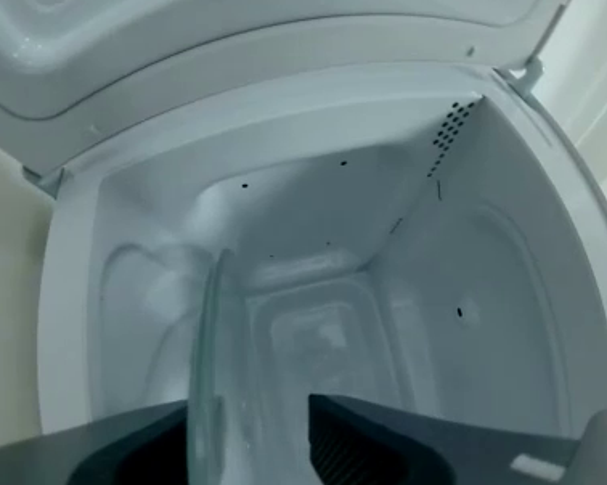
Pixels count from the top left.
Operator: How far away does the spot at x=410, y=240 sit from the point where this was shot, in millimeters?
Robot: 201 millimeters.
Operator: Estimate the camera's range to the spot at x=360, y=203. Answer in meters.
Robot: 0.188 meters.
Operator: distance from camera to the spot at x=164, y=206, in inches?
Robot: 4.3 inches.
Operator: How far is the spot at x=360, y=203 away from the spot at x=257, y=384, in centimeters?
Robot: 24.6 centimeters.
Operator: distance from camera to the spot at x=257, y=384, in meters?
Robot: 0.269 meters.
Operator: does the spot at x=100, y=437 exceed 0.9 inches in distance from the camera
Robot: Yes.
